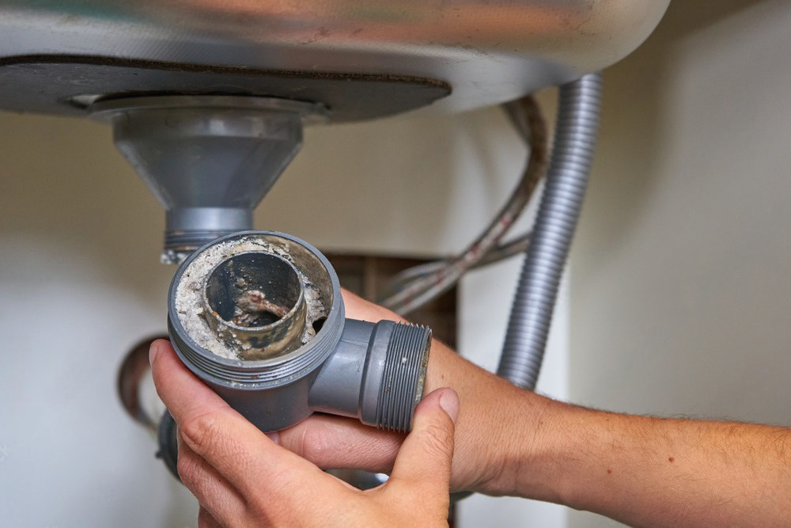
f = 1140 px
Between the grey flexible conduit and the plastic pipe fitting at pixel (x=289, y=336), the one that comes first in depth is the plastic pipe fitting.
The actual length of the plastic pipe fitting at pixel (x=289, y=336) is close to 12 cm.
The real-world width of the plastic pipe fitting at pixel (x=289, y=336) is close to 8 cm.
The longest side of the threaded pipe end at pixel (x=403, y=376) is approximately 5 cm.
